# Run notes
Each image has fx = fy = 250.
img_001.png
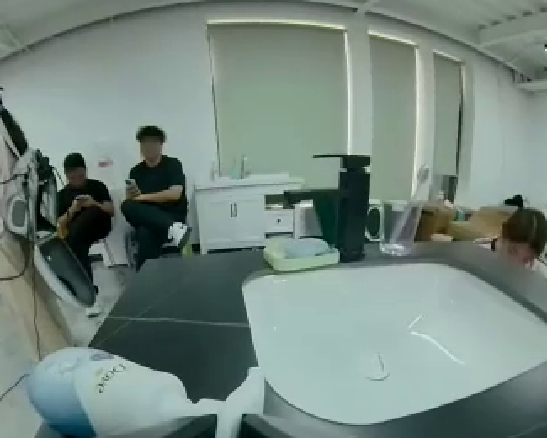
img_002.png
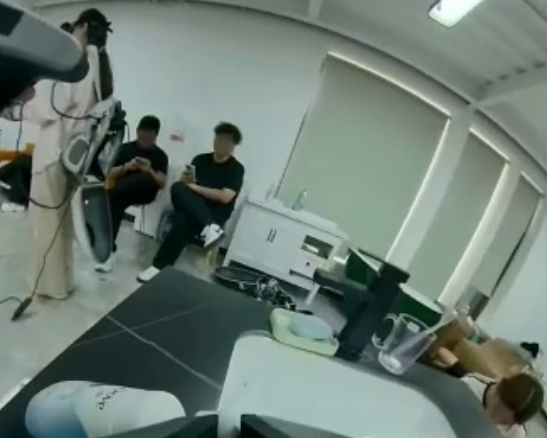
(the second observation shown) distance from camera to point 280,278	2.4 meters
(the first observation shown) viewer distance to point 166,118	2.5 meters
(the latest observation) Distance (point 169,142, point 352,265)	2.3 meters
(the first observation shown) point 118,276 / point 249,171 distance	1.8 meters
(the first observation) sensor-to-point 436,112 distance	3.1 meters
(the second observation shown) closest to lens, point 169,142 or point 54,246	Point 54,246
